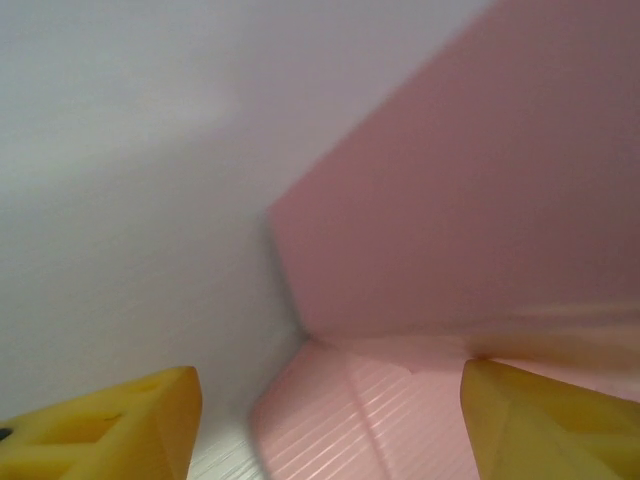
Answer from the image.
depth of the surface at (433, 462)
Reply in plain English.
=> I'd say 5.7 inches.
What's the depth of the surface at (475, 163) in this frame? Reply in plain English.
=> It's about 2.4 inches away.
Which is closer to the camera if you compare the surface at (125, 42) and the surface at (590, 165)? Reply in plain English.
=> The surface at (590, 165).
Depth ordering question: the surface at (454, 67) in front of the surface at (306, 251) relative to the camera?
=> yes
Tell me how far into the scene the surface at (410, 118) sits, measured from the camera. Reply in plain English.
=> Depth: 2.8 inches.
